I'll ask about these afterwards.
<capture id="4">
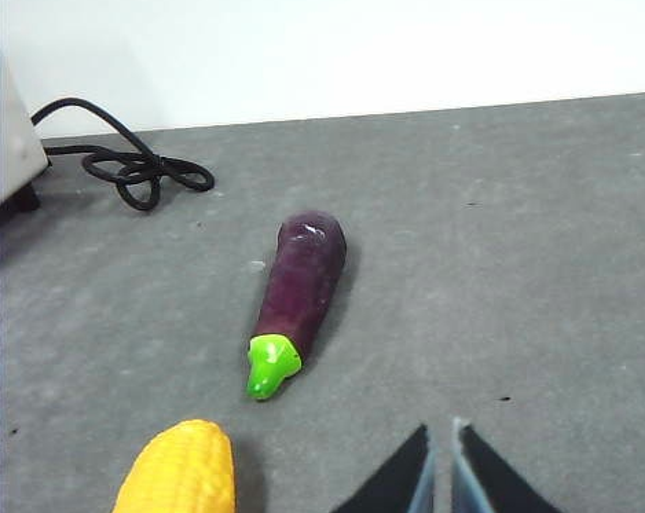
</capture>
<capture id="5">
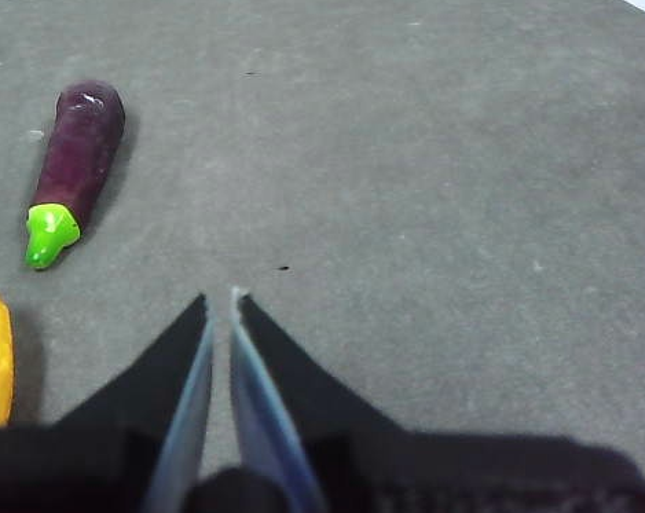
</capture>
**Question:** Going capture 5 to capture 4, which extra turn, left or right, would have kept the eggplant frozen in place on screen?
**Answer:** Right.

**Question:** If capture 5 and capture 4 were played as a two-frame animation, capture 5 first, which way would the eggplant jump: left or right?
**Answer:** Right.

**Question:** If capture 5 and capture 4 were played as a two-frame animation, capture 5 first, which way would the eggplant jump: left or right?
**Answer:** Right.

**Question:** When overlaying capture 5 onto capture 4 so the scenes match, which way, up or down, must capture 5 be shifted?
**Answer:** Down.

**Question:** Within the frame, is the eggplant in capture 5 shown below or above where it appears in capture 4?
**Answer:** Above.

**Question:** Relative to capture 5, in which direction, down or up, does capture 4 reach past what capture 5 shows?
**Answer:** Up.

